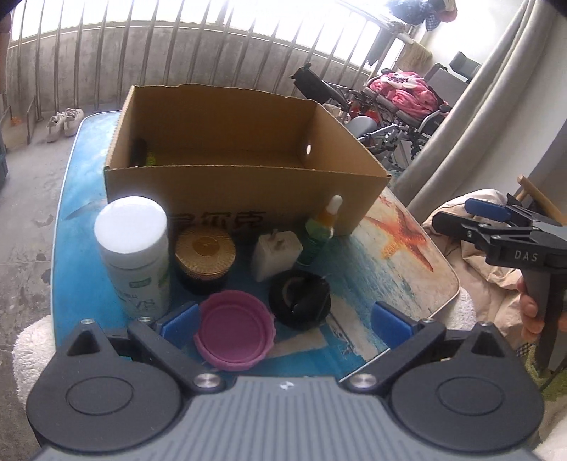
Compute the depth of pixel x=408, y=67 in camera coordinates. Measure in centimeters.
Close to 155.0 centimeters.

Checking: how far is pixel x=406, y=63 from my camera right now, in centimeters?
About 153.3 centimeters.

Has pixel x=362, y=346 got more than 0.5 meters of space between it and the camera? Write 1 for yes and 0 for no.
0

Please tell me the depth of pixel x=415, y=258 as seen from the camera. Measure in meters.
I'd estimate 0.406 meters.

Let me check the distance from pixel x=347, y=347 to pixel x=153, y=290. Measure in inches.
About 7.9 inches, straight-line.

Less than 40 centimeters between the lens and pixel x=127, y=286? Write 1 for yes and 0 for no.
1

